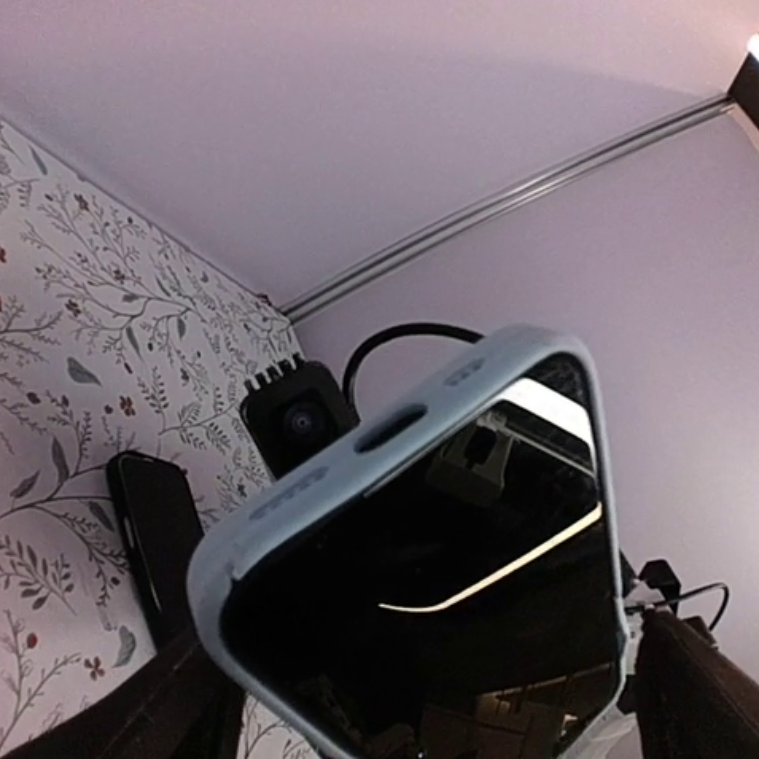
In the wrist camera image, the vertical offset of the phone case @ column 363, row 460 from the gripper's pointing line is 0.047 meters up.
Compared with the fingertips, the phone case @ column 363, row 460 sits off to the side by 0.010 meters left.
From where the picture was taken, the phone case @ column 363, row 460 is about 0.069 meters away.
